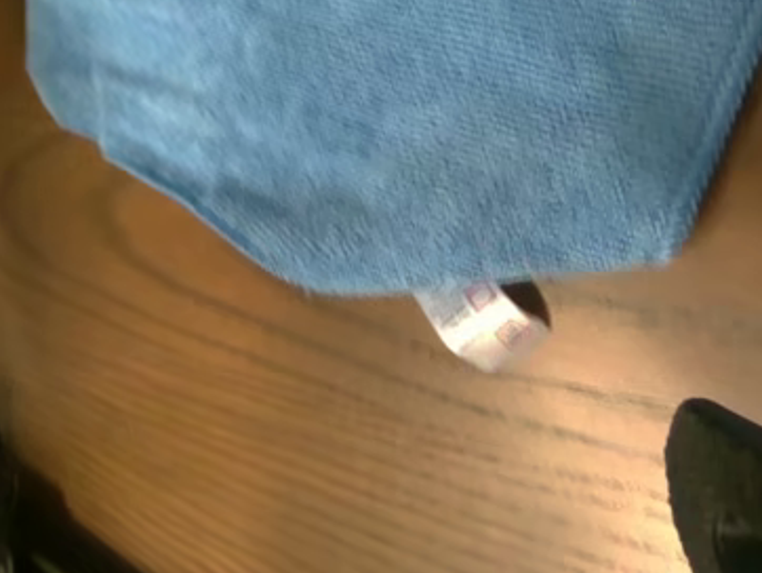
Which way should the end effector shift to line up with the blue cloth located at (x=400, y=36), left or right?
For the blue cloth located at (x=400, y=36), it's right.
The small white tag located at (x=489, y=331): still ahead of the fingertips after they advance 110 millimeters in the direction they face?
nope
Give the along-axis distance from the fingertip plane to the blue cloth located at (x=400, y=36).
Around 121 millimeters to go.
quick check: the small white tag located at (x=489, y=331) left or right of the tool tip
Right, no doubt.
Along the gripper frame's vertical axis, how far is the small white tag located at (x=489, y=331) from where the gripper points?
The gripper should go 25 millimeters down.
